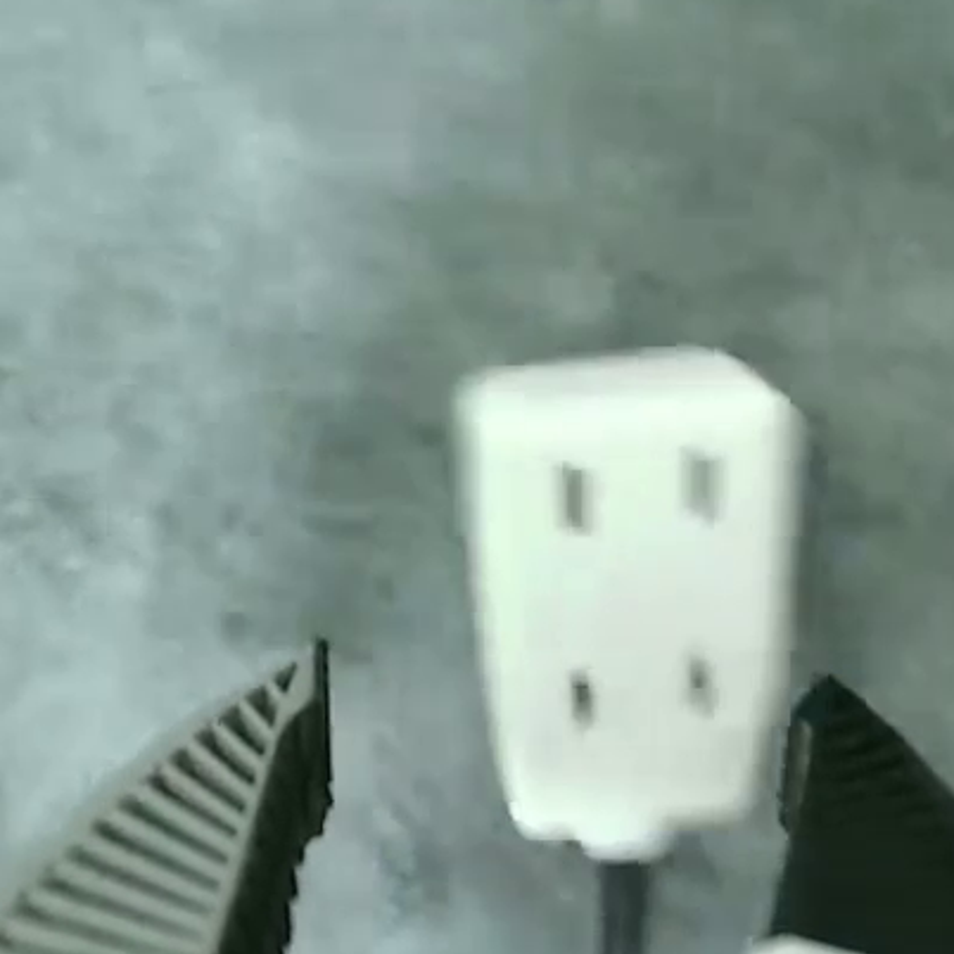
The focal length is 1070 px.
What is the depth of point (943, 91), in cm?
9.9
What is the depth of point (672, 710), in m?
0.101
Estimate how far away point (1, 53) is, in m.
0.096
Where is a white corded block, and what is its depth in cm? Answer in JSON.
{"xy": [630, 480], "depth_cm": 9.3}
